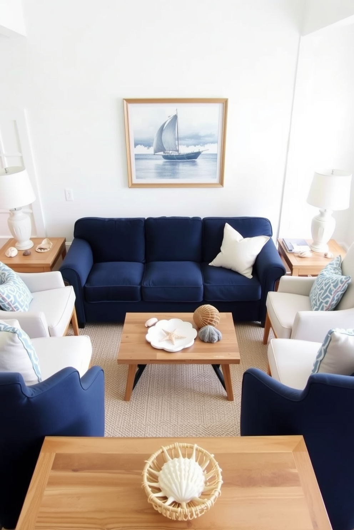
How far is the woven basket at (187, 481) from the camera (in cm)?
127.7
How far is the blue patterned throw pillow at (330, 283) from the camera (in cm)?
250.4
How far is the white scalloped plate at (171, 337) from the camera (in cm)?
249.6
